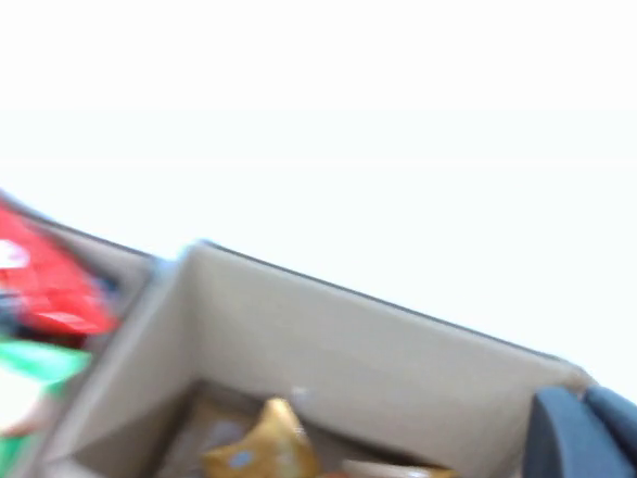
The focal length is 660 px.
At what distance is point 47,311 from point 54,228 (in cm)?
6.8

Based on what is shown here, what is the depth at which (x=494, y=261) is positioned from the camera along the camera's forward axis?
43.5 centimetres

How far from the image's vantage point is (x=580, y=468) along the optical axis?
0.09 metres

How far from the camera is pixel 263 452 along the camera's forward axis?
0.48m

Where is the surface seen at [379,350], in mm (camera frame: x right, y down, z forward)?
(41, 75, 443)

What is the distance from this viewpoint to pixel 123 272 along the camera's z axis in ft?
1.54

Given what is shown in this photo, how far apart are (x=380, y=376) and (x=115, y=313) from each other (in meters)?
0.19

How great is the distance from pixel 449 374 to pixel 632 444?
34.5 centimetres

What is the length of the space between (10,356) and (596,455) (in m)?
0.39

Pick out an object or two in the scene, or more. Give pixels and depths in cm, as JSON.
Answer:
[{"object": "gold snack packet", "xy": [266, 453], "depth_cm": 47.7}]

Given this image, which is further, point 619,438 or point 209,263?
point 209,263

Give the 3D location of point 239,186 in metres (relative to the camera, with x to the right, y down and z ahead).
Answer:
(-0.057, -0.038, 0.472)

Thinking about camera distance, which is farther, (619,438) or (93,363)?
(93,363)

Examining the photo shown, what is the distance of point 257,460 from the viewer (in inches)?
18.69

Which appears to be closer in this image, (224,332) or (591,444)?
(591,444)

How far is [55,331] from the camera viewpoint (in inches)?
17.26

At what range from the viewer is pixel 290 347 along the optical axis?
473mm

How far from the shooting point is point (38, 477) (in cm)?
35.5
